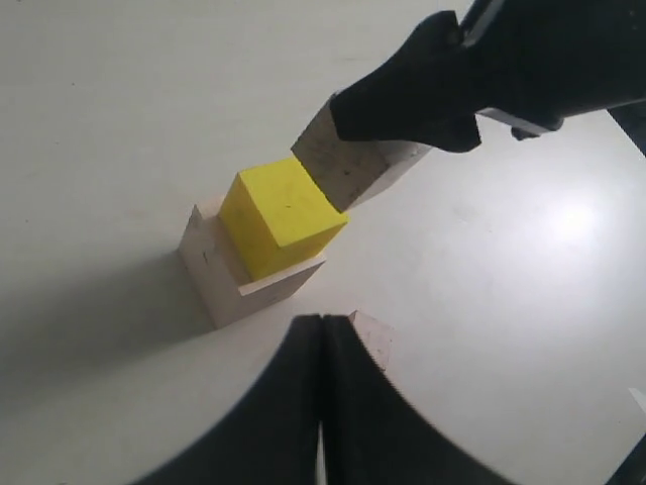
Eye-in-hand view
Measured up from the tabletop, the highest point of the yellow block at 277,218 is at 13.9 cm.
